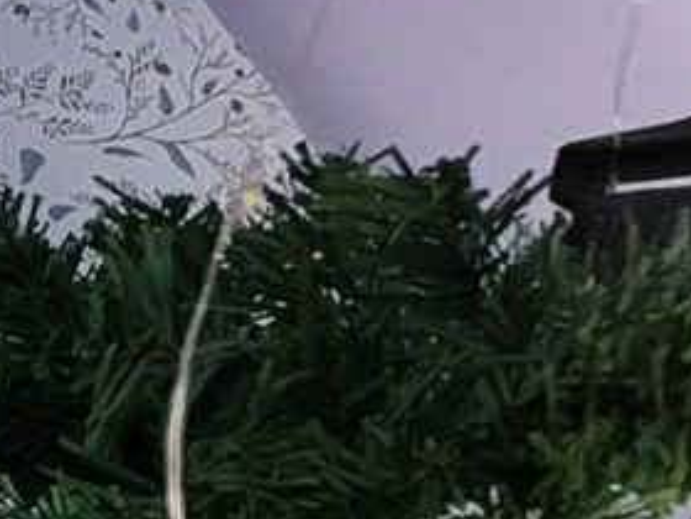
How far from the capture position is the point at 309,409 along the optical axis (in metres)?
0.15

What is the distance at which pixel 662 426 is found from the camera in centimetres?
11.3

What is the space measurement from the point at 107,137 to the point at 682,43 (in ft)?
1.48

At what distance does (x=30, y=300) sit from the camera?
17.7 cm

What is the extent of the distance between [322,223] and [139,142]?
0.48m

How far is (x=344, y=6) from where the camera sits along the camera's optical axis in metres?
0.75

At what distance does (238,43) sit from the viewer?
2.674ft

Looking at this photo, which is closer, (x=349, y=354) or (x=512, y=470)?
(x=512, y=470)

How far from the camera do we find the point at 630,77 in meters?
0.65

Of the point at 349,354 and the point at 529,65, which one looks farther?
the point at 529,65

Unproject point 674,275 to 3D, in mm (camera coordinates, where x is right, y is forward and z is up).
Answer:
(51, 123, -3)

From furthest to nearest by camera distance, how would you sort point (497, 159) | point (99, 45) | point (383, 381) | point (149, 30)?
point (497, 159) > point (149, 30) > point (99, 45) > point (383, 381)

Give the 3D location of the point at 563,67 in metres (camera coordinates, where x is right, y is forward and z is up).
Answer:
(0.185, 0.677, 0.155)

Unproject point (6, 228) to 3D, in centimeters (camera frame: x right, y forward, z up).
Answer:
(-8.0, 18.7, 0.7)

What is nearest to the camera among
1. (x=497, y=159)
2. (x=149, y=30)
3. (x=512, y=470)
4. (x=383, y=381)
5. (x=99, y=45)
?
(x=512, y=470)

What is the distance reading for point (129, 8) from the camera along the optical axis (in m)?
0.67

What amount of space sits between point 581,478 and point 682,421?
0.02m

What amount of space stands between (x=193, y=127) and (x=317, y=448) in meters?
0.55

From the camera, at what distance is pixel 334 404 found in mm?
148

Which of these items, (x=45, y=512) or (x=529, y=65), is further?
(x=529, y=65)

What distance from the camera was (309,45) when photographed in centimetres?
78.3

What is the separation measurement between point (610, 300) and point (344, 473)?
0.166ft
